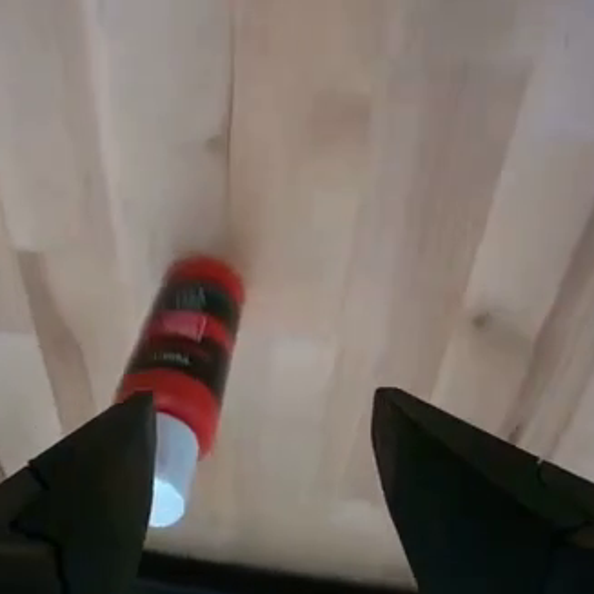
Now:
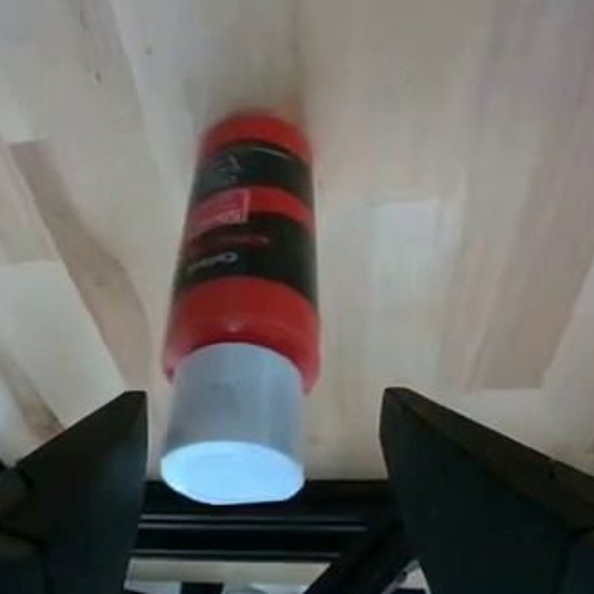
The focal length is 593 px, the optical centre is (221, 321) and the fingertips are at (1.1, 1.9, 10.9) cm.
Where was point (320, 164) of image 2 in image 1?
[246, 305]
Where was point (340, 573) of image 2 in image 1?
out of view
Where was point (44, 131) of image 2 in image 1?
[43, 245]
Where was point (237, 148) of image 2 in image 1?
[197, 282]
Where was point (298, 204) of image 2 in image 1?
[228, 332]
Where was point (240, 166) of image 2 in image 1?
[205, 297]
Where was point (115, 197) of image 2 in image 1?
[88, 298]
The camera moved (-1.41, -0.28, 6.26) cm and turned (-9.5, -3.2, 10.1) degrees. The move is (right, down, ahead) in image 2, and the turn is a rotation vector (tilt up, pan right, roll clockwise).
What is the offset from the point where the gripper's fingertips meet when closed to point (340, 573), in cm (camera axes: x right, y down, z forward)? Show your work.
In image 1: out of view, so can't triangulate
Depth ≈ 28.9 cm
Right of the camera = (x - centre x) · depth / focal length = (340 - 221) · 28.9 / 593 = 5.8 cm
Down from the camera = (y - centre y) · depth / focal length = (573 - 321) · 28.9 / 593 = 12.3 cm
Offset = (right, down, depth) - fingertips = (5.8, 12.3, 28.9) - (1.1, 1.9, 10.9) = (4.7, 10.4, 18.0) cm
Is that point where the fingertips would close? no
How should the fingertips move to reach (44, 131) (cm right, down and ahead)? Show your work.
In image 1: (43, 245)
Lens distortion: small
Corrected for the turn = (43, 245) rotated by (9.5, 3.2, -10.1) degrees = (54, 175)
Shift in y = 175 - 131 = 44 px
Pixels from centre = 175 - 321 = -146 px
Depth = (focal length · move down - pixels from centre · move ahead) / shift = (593 · (-0.28) - (-146) · 6.26) / 44 = (-166.04 - (-913.96)) / 44 = 747.92 / 44 = 17.0 cm
Right of the camera = (x - centre x) · depth / focal length = (44 - 221) · 17.0 / 593 = -5.1 cm
Down from the camera = (y - centre y) · depth / focal length = (131 - 321) · 17.0 / 593 = -5.4 cm
Offset = (right, down, depth) - fingertips = (-5.1, -5.4, 17.0) - (1.1, 1.9, 10.9) = (-6.2, -7.3, 6.1) cm
Is that point where the fingertips would close? no
